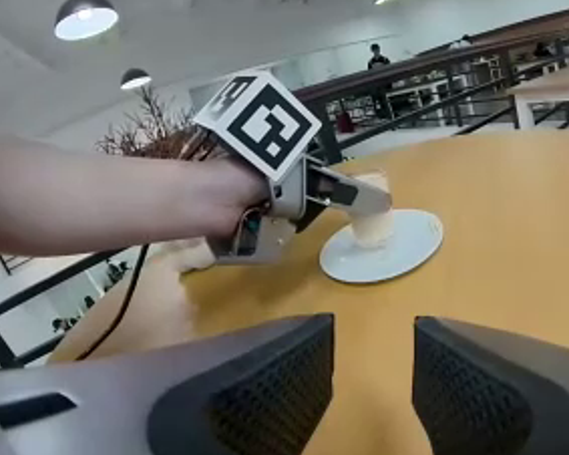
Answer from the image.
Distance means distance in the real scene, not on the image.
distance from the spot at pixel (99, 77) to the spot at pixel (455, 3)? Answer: Around 739 cm, point to point.
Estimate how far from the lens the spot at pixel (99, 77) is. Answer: Approximately 528 cm.
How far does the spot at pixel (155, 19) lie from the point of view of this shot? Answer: Looks like 520 cm.
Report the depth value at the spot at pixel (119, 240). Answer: Roughly 24 cm.
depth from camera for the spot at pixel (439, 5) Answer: Somewhere near 479 cm.
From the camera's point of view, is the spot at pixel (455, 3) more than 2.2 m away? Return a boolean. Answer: true
